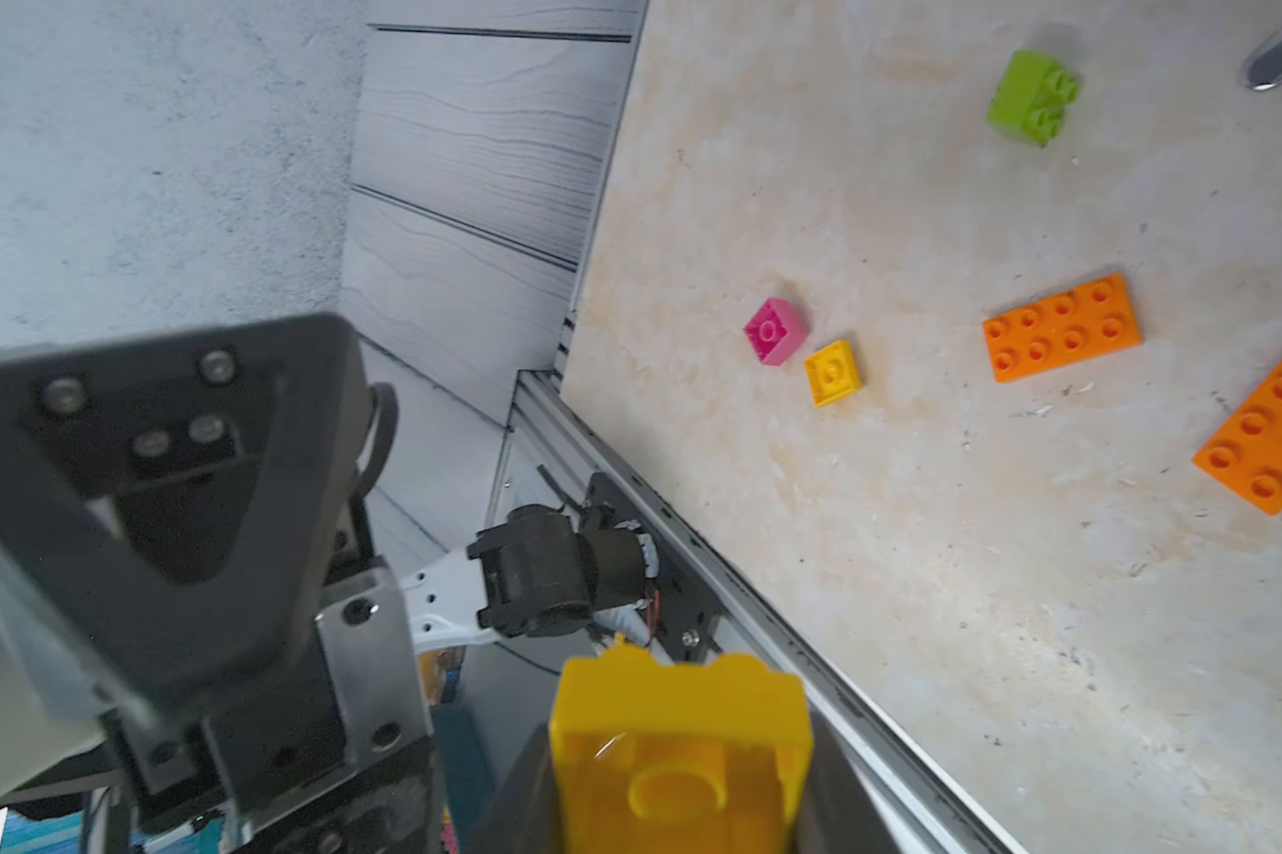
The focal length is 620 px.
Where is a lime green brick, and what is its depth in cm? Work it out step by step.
Location: (1034, 94)
Edges: (1000, 82), (1063, 114)
Size in pixels = √((1063 − 1000)² + (114 − 82)²) = 71 px
Physical size ≈ 3.6 cm
Distance = focal length × physical size / size in pixels = 620 × 3.6 / 71 = 31.4 cm
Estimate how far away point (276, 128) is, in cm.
51.1
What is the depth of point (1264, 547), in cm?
24.5
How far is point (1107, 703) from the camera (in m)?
0.283
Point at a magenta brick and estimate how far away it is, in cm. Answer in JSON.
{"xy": [777, 331], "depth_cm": 42.4}
